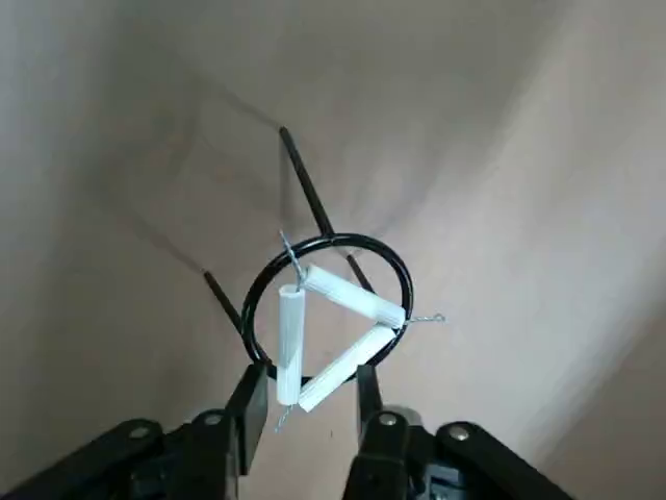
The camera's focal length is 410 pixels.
Prompt: What is the distance between the camera and the white clay triangle @ (343,297), in inches? Number only.
Response: 6.1

Prompt: Is the distance from the camera to the point at (646,376) greater than the distance to the point at (121,383)? Return a boolean.
Response: true

Prompt: I want the depth gap: how far behind the point at (197,208) is the point at (590,208), in inches? Number only.
Response: 4.5

Prompt: Which of the two, the point at (462,74) or the point at (532,367), is further from the camera?
Response: point at (532,367)

Prompt: is the camera less than 5.3 inches away from the point at (501,105)
Return a boolean.
Response: false

